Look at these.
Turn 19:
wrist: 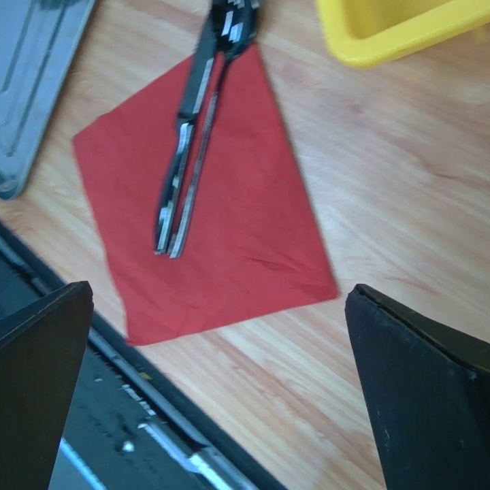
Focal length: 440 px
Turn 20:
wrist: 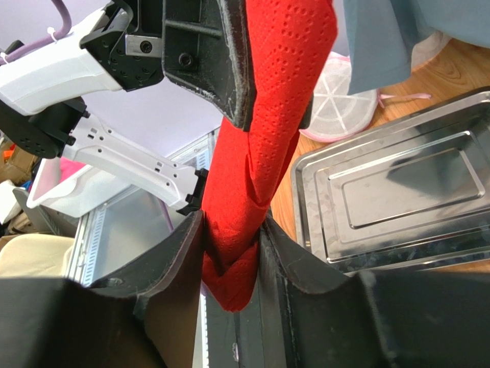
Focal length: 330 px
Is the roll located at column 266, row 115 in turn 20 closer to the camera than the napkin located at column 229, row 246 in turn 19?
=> yes
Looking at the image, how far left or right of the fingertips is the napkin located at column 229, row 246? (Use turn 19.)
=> 0.8 cm right
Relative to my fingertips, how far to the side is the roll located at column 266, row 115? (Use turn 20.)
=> 1.2 cm right
